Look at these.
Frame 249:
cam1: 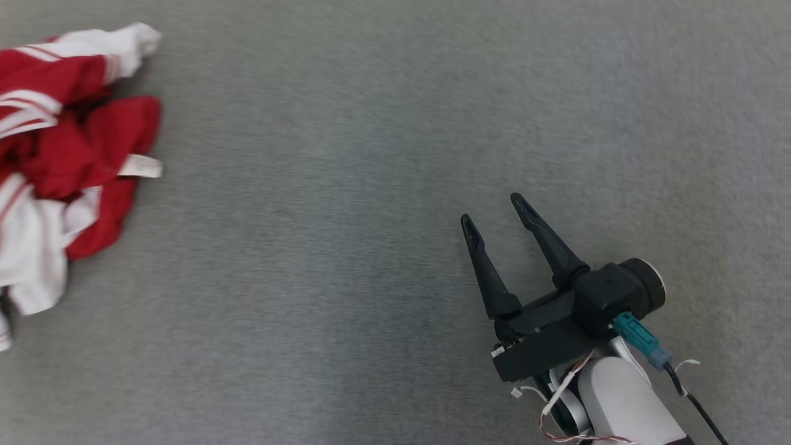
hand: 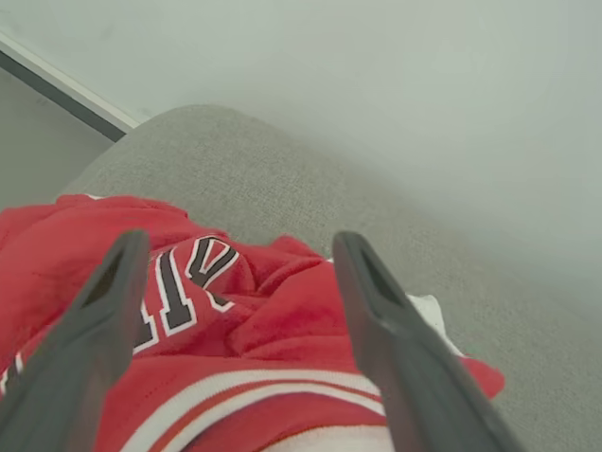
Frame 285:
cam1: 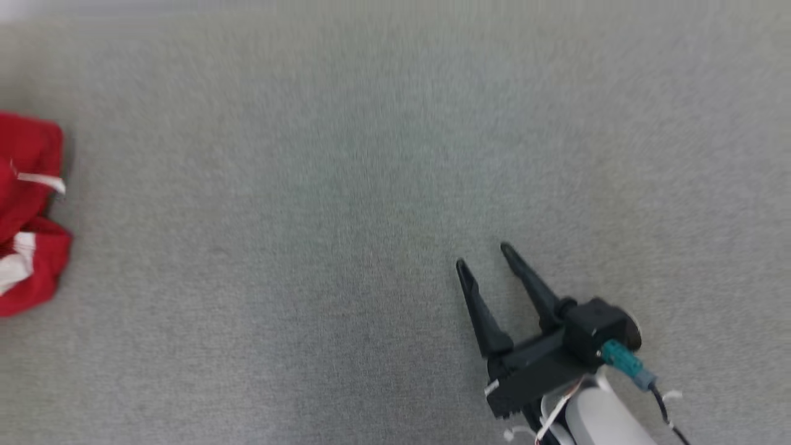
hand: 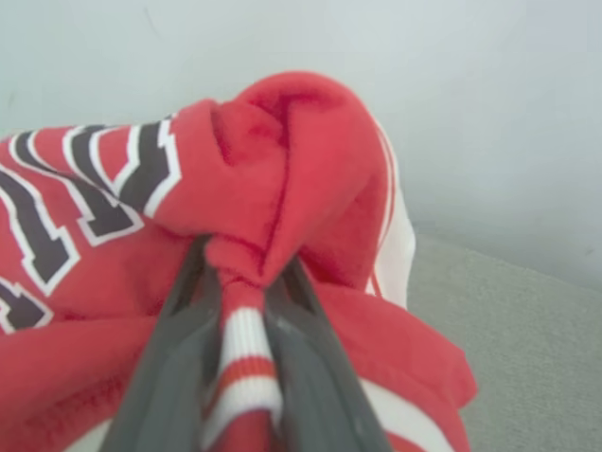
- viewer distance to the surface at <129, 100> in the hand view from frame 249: 0.578 m
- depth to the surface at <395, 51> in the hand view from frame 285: 0.423 m
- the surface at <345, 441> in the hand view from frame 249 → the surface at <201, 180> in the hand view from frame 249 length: 0.222 m
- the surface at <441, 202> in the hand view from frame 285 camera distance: 0.551 m
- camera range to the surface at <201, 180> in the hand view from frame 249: 0.326 m
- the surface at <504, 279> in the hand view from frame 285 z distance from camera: 0.401 m
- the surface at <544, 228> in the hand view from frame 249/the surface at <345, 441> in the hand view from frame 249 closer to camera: the surface at <345, 441> in the hand view from frame 249
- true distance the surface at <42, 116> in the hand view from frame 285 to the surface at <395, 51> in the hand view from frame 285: 0.404 m
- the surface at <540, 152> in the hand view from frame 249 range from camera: 0.479 m
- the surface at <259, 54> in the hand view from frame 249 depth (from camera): 0.486 m
